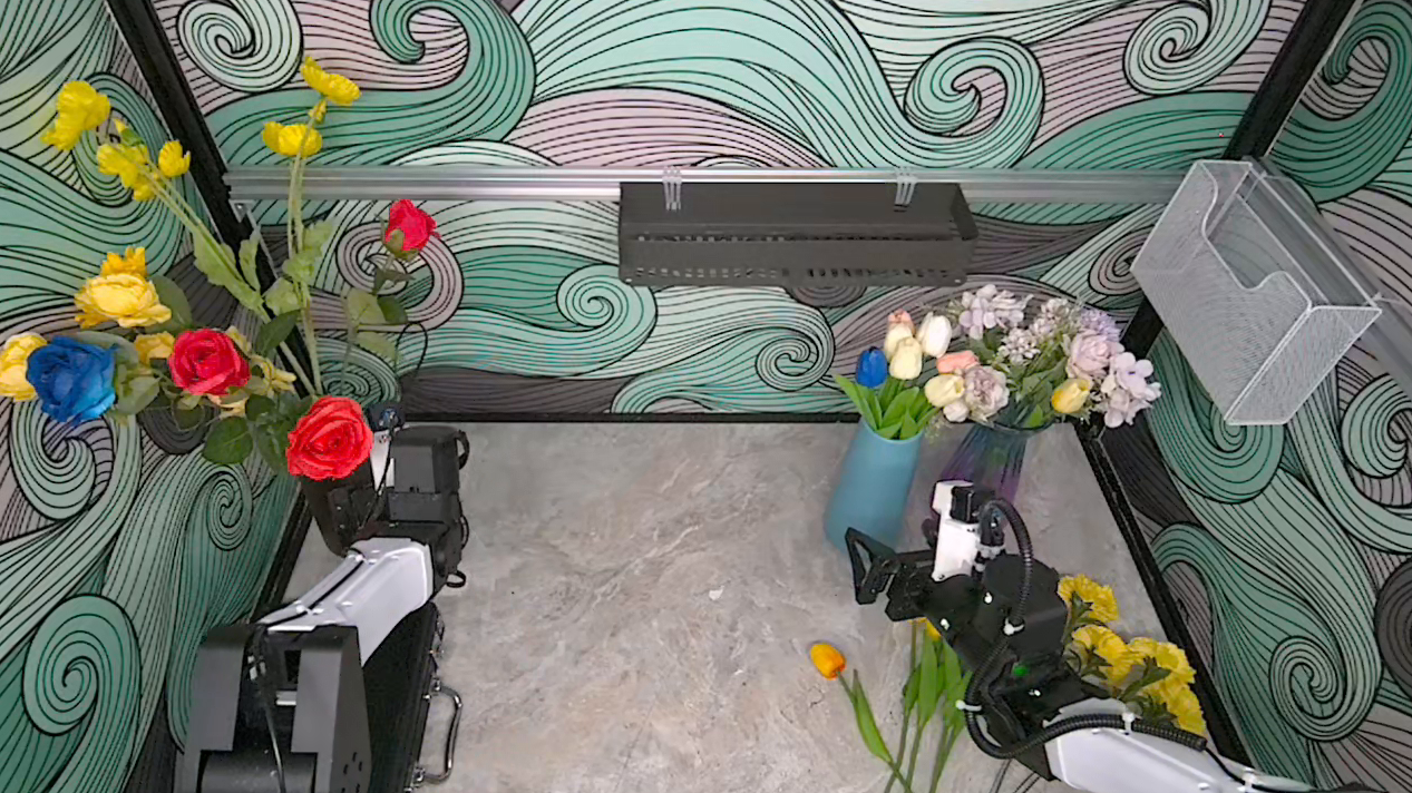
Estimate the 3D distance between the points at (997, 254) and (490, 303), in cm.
69.0
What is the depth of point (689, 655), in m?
0.983
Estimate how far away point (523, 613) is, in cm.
102.1
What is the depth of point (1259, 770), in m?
0.932
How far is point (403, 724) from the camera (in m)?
0.862
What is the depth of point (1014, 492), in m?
1.038
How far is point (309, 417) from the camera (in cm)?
74.1
